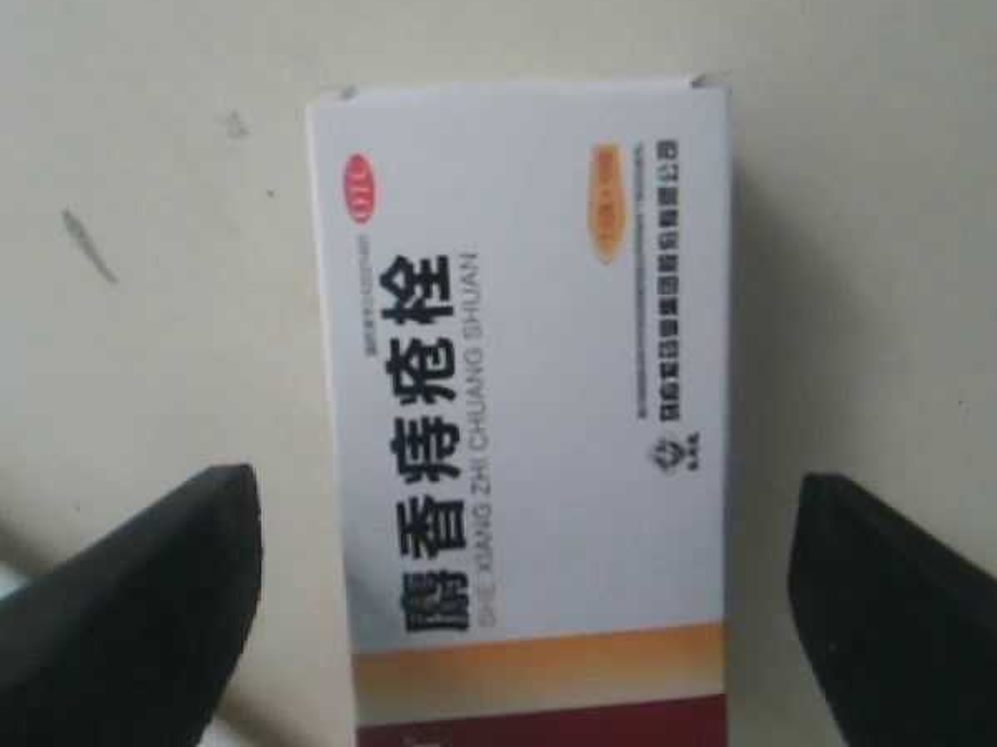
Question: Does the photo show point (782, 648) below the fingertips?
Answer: Yes.

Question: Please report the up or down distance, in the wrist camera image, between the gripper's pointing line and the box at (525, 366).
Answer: 2.4 centimeters up.

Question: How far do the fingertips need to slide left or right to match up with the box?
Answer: For the box: 0.2 centimeters left.

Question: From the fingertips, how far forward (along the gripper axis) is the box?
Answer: About 0.5 centimeters.

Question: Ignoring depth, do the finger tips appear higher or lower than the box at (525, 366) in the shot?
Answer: In the shot, the finger tips appear lower than the box at (525, 366).

